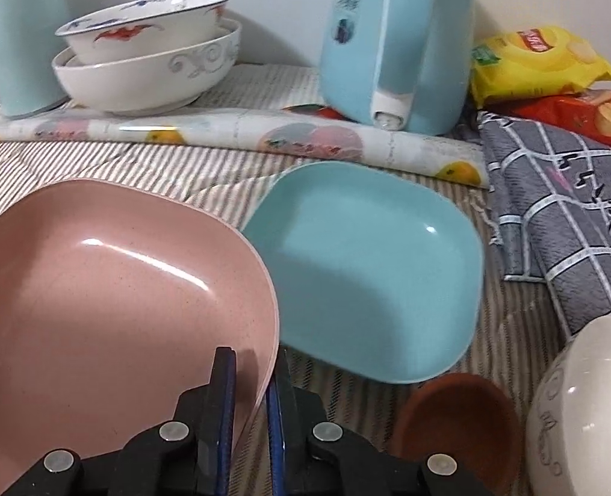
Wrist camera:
I need the actual distance from the blue kettle at (x=400, y=18) to the brown bowl at (x=454, y=427), not the on-screen one.
Answer: 232 millimetres.
Determine whether the brown bowl at (x=454, y=427) is located at a distance greater than 200 millimetres from the camera. True or false?
Answer: False.
Could you check which is nearer to the camera, the blue kettle at (x=400, y=18) or pixel (x=377, y=197)?
Answer: The blue kettle at (x=400, y=18).
How far away does pixel (x=247, y=473) sit from the point where this was shot?
Answer: 155 millimetres.
Which lies at the greater depth: the blue plate at (x=363, y=271) or the fruit-print mat at (x=219, y=135)?
Answer: The fruit-print mat.
Which of pixel (x=73, y=94) or pixel (x=295, y=429) is the shorter distance from the camera?
Answer: Pixel (x=295, y=429).
Would you say pixel (x=29, y=271) or pixel (x=431, y=124) is farther from the camera?
Answer: Pixel (x=431, y=124).
Tell me how far it is between the blue plate at (x=363, y=271) and the fruit-print mat at (x=219, y=135).
Answer: 159 millimetres.
